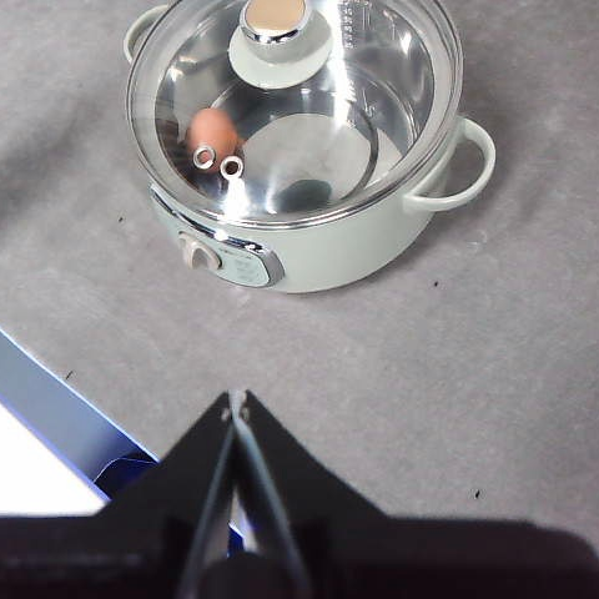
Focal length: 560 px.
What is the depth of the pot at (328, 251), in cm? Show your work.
True span ≈ 24.7 cm
Edge pixels: (137, 147), (494, 147)
Span in pixels = 494 - 137 = 357 px
Distance = focal length × true span / span in pixels = 560 × 24.7 / 357 = 38.7 cm
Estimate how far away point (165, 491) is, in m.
0.09
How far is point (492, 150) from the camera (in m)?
0.37
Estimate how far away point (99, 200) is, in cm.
56.8
